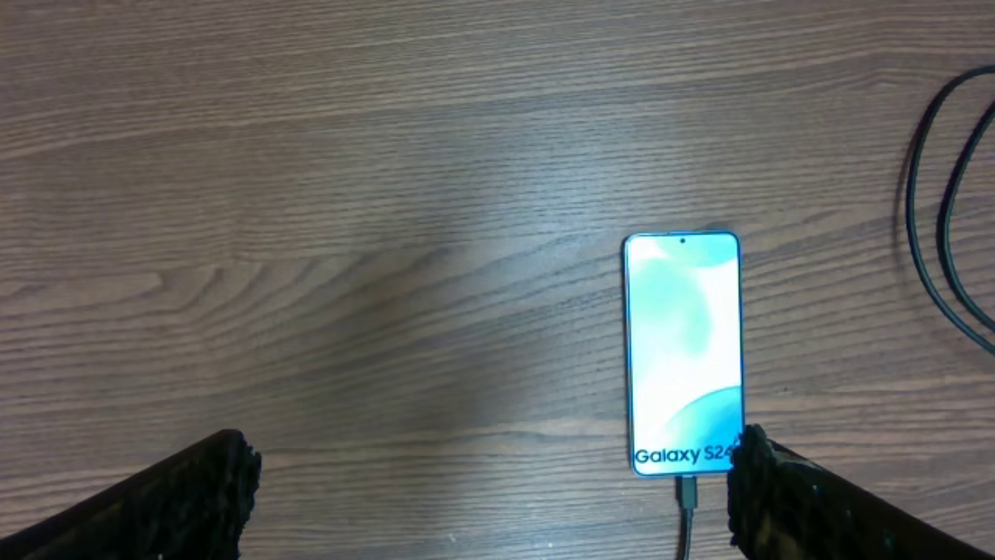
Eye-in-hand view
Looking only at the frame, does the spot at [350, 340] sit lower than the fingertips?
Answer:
no
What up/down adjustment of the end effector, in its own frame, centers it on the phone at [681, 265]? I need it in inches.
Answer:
2.4 in down
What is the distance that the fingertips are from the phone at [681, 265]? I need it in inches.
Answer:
10.3 in
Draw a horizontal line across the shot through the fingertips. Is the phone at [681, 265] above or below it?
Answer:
above
